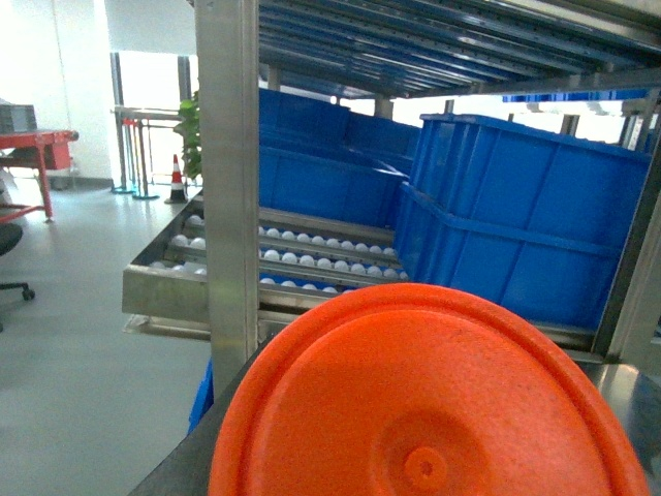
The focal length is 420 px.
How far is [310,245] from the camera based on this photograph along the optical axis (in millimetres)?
969

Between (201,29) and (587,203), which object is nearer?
(201,29)

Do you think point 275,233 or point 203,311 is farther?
point 275,233

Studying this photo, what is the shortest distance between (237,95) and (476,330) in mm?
464

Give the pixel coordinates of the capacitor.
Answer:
[430,398]

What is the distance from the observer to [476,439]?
0.235 ft

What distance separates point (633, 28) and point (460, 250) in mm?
406

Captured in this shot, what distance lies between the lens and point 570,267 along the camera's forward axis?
717 millimetres

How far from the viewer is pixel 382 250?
106.6 centimetres

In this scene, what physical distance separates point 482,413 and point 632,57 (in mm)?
794

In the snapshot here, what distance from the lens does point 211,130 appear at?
47.8 centimetres

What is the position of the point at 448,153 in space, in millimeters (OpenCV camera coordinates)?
(195, -184, 732)

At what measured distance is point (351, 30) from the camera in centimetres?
73.3

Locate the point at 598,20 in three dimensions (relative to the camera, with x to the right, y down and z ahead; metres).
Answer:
(0.381, -0.348, 0.603)

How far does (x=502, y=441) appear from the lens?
71 millimetres

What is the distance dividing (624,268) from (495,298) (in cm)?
19.9

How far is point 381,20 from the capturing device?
26.77 inches

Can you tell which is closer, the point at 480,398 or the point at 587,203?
the point at 480,398
